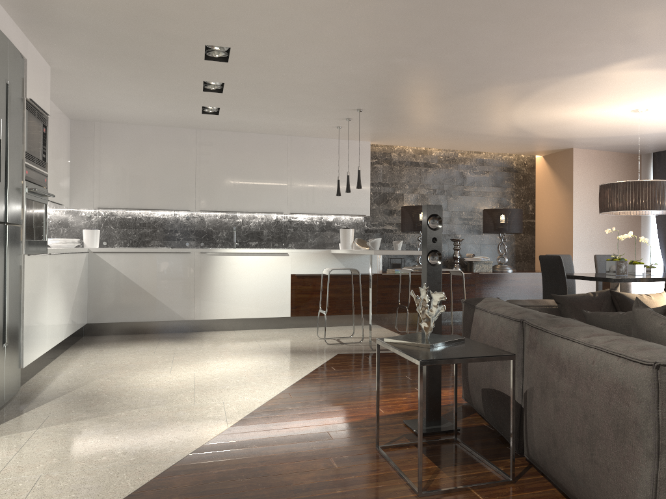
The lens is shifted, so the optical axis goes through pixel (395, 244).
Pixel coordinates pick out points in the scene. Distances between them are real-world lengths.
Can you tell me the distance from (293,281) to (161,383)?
3.02m

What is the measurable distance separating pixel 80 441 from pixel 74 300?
127 inches

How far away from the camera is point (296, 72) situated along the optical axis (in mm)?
4823

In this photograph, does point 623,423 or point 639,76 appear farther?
point 639,76

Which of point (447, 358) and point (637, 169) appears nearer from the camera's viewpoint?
point (447, 358)

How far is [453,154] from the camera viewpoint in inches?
343

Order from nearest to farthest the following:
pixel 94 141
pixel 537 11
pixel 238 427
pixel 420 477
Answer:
pixel 420 477
pixel 238 427
pixel 537 11
pixel 94 141

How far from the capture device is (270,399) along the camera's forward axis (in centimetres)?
384

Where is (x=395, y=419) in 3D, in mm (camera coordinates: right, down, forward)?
(-6, 1048, 3411)

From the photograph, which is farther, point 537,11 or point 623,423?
point 537,11

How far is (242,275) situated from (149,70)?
9.42 feet

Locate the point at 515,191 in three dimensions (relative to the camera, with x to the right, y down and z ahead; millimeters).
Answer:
(1896, -833, 9072)

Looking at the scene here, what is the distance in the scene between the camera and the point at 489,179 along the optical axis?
8.93 meters

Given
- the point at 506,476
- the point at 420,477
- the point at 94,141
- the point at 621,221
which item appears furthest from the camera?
the point at 621,221

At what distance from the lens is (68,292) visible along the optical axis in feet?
18.0

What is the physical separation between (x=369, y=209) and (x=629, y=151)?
4023mm

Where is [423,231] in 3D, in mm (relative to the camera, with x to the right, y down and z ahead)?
(155, -70, 3275)

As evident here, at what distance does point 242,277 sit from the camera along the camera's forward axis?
700 cm

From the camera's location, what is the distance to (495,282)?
8.15 m

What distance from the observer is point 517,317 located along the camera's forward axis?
2.90 meters

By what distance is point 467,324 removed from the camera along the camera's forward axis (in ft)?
11.8

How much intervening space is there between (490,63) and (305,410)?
2979mm

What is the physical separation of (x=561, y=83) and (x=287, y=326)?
432cm
